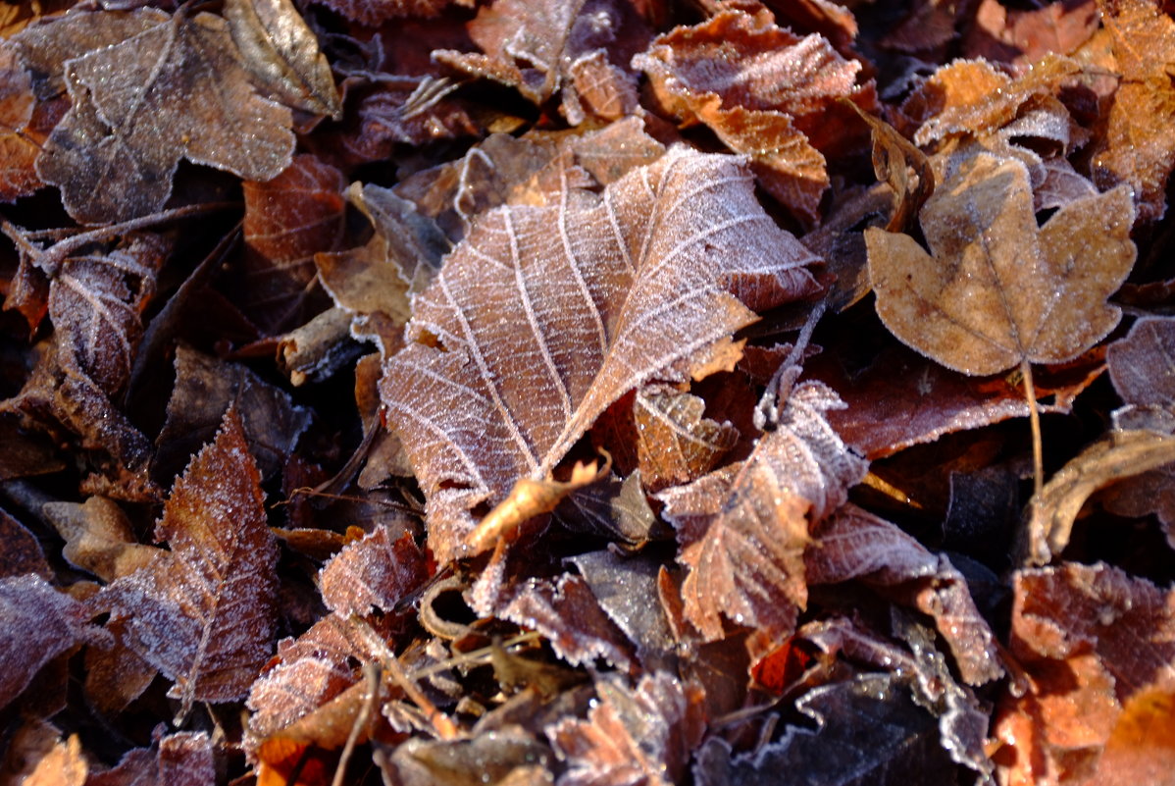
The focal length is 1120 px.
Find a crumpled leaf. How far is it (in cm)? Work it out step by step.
Pixel: (575, 321)
Opposite edges: (405, 447), (751, 190)
Size in pixels = √((751 - 405)² + (447 - 190)²) = 431 px
Actual size ≈ 8.6 cm
Distance from the camera = focal length · actual size / size in pixels = 1120 · 8.6 / 431 = 22.3 cm
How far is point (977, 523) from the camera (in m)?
0.21
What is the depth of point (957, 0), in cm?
29.4
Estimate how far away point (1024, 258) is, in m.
0.22
